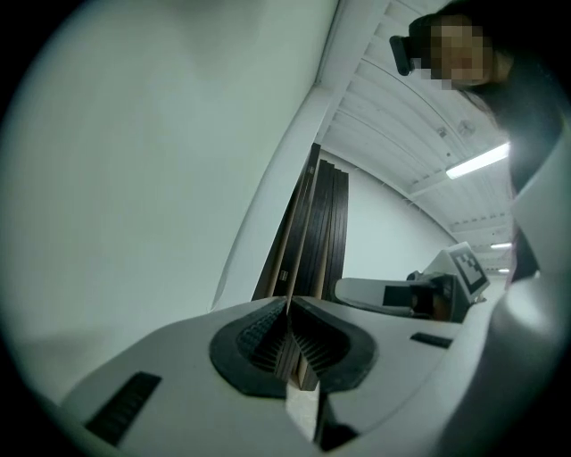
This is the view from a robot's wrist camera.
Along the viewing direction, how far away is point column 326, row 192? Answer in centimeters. about 98.7 centimeters
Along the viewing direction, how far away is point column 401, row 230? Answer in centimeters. about 215.2 centimeters
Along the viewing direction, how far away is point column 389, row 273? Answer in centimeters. about 196.4 centimeters
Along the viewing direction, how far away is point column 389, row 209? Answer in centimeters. about 218.6 centimeters
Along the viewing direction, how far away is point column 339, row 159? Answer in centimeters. about 220.9 centimeters
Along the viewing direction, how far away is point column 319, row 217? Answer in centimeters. about 94.5 centimeters
